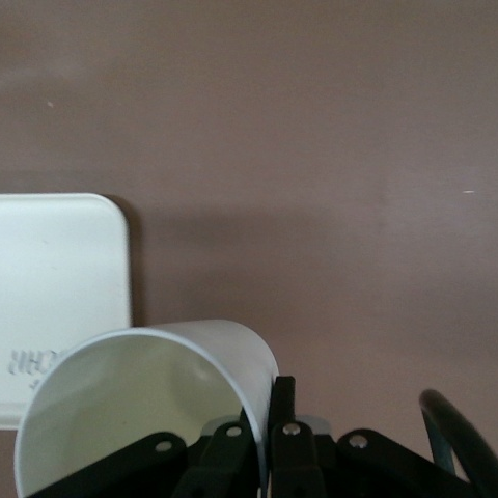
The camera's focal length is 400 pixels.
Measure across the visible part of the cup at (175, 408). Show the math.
Physical size ~ 7.6 cm
Endpoints: (27, 410), (268, 407)
Size in the image = sqrt((268 - 27)**2 + (410 - 407)**2) = 241 px
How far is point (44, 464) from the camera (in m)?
0.129
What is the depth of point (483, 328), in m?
0.357
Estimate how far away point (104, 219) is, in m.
0.365
